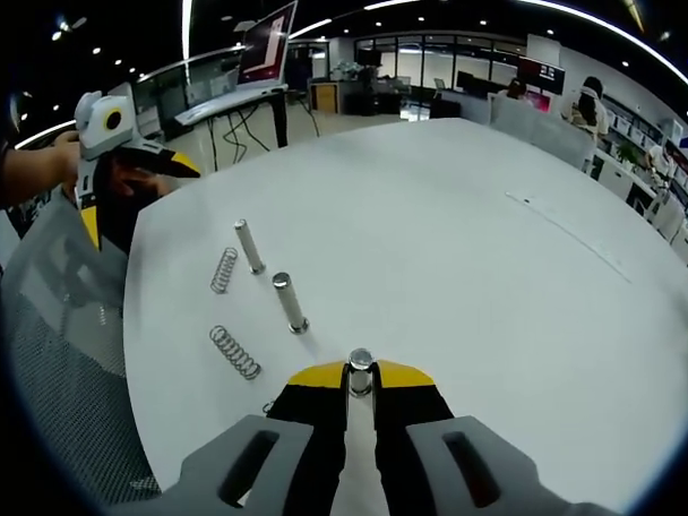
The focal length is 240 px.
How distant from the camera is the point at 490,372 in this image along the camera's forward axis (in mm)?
140

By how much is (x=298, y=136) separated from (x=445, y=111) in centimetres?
271.2

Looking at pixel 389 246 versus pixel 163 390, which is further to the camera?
pixel 389 246

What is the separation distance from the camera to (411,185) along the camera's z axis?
356mm

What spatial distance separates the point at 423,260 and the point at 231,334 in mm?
192

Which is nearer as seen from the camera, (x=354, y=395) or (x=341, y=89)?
(x=354, y=395)

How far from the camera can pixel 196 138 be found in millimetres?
3425

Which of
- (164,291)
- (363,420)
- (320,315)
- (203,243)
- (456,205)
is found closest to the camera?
(363,420)

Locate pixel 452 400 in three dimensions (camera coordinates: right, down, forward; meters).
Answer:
(0.073, 0.097, 0.131)

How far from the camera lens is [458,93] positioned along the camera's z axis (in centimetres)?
324.4

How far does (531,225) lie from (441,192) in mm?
150

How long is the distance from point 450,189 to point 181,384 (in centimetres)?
42.1

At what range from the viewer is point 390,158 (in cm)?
44.1

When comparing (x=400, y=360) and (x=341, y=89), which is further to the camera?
(x=341, y=89)

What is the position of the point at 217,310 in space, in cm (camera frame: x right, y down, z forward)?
(-11.8, 4.8, 19.8)

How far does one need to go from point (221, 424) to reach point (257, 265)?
15.1cm

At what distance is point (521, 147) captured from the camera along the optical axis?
0.612 m

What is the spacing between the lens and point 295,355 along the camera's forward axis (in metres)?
0.166

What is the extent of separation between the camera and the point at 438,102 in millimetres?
3543

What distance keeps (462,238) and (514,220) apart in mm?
116

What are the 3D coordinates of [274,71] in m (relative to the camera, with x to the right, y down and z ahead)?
(-0.173, -0.452, 0.437)

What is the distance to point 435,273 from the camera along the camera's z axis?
21.8cm

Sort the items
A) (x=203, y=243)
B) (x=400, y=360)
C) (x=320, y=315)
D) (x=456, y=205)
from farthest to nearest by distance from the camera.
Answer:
(x=456, y=205), (x=203, y=243), (x=320, y=315), (x=400, y=360)
